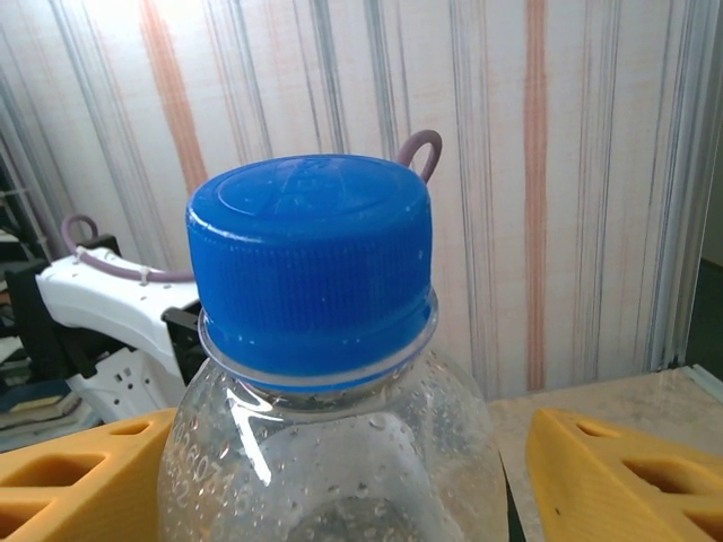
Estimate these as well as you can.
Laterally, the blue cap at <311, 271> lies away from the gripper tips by 0.3 inches left.
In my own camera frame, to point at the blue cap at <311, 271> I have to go up.
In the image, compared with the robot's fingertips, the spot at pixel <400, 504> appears lower.
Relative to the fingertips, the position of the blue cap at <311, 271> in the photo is higher.
